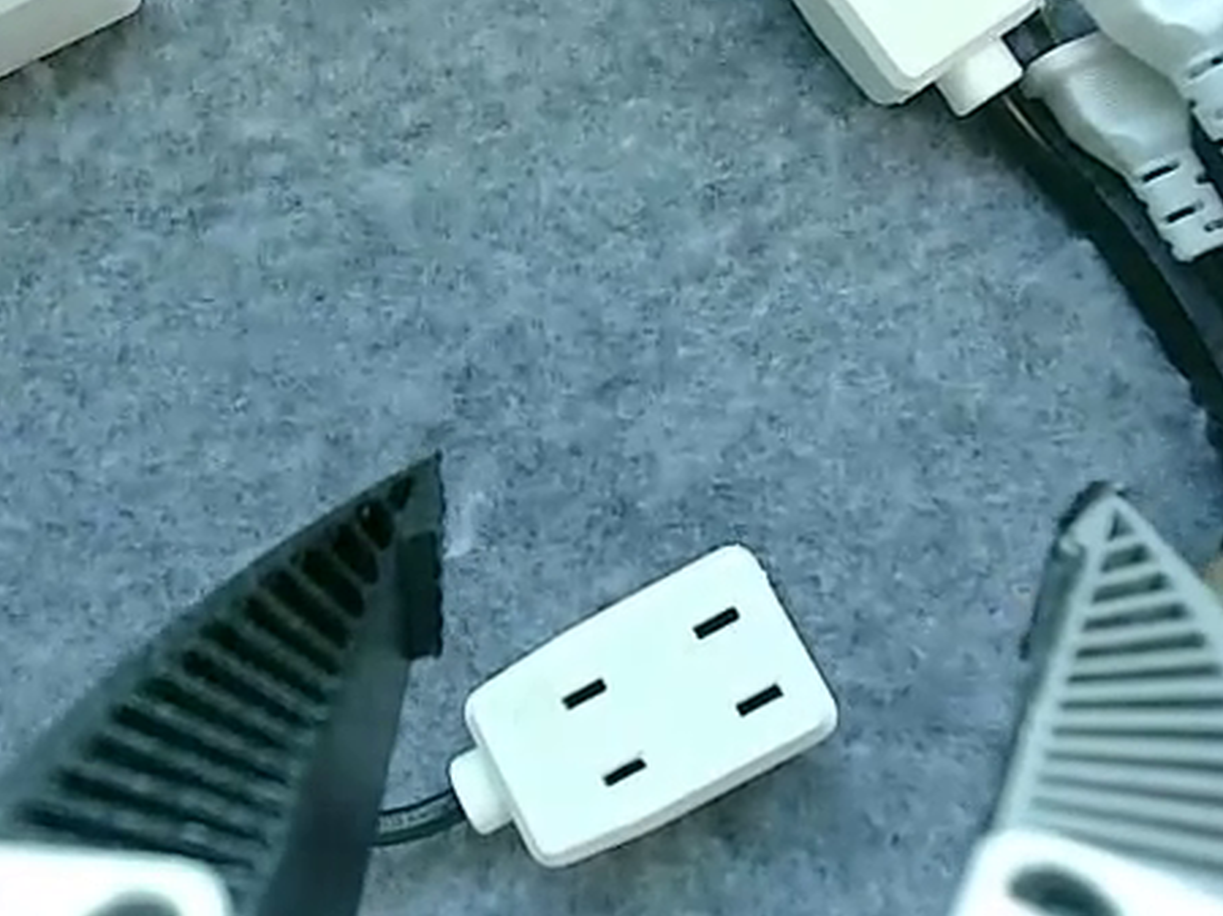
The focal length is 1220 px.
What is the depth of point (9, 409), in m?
0.216
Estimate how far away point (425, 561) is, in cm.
11.6
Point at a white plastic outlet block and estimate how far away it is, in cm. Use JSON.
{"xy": [653, 705], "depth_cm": 17.2}
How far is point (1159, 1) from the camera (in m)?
0.175
